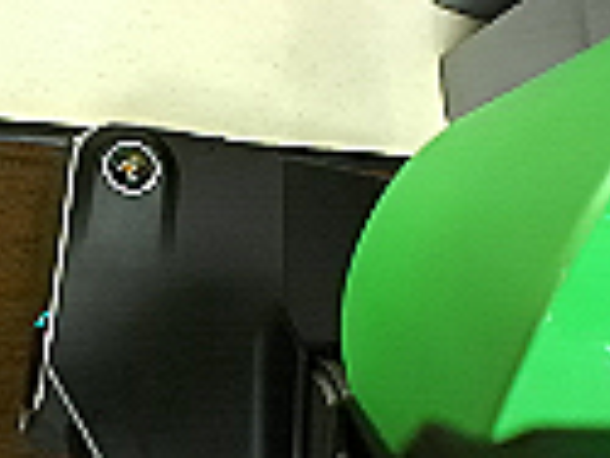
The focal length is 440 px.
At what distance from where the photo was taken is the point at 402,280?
0.381 ft

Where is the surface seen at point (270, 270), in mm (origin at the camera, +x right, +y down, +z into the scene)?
(-38, 45, 482)

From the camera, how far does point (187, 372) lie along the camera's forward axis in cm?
42.3

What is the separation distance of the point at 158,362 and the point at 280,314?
0.131 metres

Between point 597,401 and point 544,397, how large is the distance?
0.067ft

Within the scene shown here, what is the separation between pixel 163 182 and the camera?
0.449 meters

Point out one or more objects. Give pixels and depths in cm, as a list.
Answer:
- green bowl (524, 270): 8.6 cm

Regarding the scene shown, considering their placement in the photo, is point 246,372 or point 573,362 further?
point 246,372

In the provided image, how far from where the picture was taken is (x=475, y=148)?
0.116m

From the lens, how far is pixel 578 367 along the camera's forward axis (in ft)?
0.555

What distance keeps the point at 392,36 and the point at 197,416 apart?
33.55 inches

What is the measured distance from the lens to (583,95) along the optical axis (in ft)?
0.324

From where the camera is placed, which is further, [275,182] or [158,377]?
[275,182]

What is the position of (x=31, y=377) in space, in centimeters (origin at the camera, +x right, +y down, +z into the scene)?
(-24.7, 13.5, 39.1)

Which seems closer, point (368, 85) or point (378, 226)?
point (378, 226)

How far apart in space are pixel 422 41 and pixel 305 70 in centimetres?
30.9

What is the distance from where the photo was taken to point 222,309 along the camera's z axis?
449 millimetres

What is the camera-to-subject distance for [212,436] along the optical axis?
420 mm
